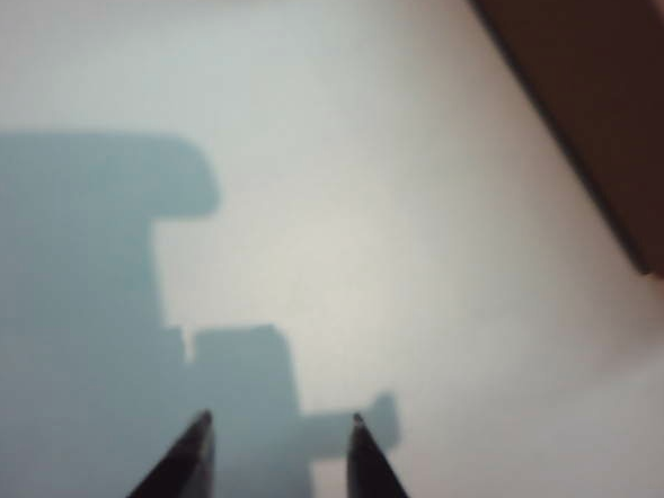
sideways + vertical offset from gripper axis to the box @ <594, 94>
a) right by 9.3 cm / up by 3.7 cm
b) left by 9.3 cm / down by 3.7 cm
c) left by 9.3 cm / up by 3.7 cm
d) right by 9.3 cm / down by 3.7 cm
a
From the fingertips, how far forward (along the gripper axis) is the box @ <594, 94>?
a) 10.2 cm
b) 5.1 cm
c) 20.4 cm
a
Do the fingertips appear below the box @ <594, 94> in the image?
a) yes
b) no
a
